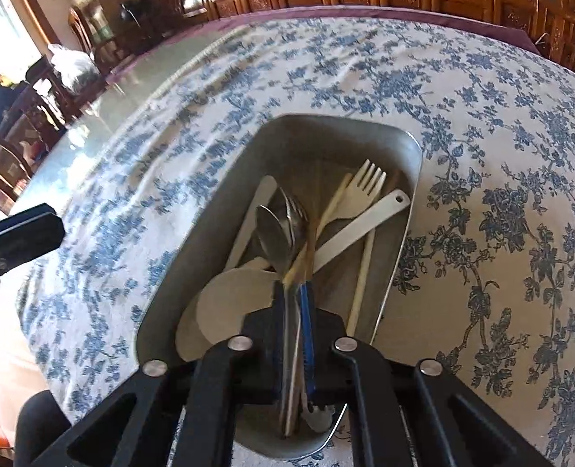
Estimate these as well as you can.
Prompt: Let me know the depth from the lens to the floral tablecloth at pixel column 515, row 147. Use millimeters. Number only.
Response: 198

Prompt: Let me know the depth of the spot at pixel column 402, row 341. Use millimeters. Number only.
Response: 152

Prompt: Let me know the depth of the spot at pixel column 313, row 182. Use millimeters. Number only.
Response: 226

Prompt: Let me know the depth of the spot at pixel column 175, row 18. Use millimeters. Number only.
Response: 1240

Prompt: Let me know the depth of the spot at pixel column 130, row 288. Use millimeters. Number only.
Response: 222

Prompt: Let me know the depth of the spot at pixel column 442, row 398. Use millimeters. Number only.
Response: 52

